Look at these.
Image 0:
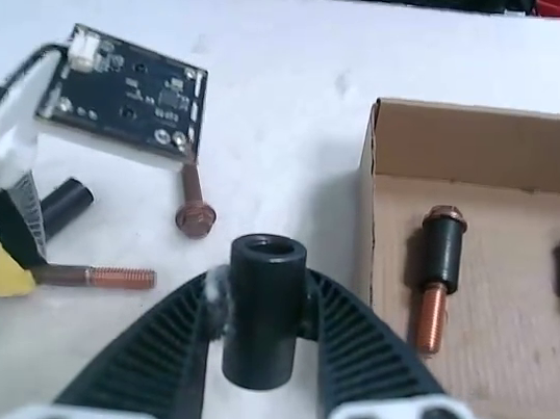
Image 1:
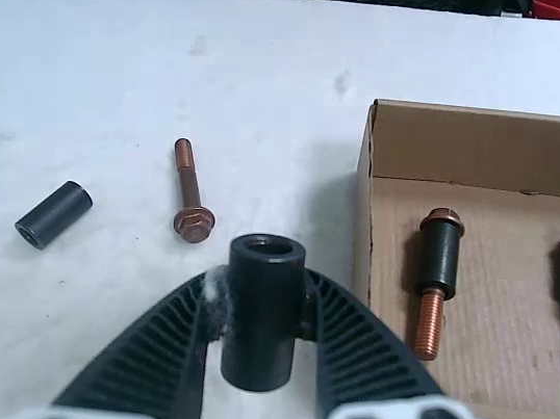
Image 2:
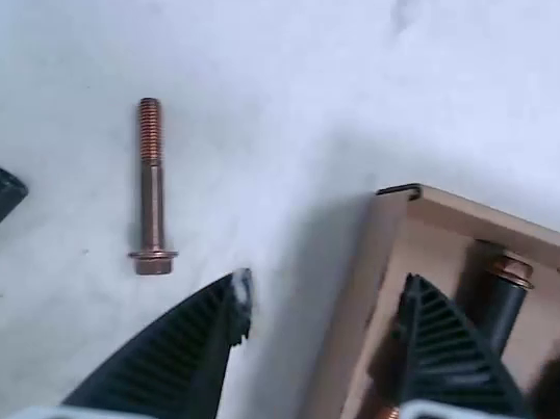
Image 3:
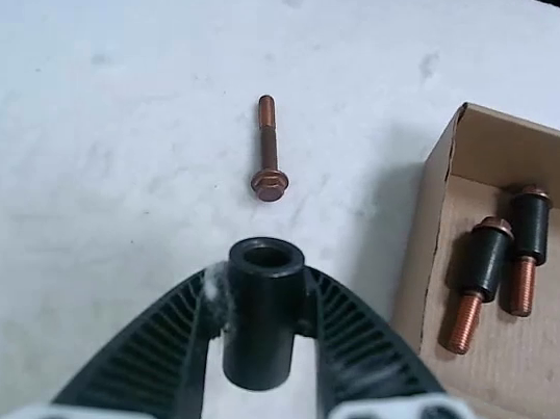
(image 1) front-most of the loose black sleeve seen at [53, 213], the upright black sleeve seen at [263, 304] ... upright black sleeve
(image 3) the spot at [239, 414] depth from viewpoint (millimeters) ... 206
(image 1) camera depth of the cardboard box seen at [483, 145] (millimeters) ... 237
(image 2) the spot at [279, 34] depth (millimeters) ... 212
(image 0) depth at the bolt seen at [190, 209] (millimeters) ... 239
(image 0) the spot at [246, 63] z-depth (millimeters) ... 360
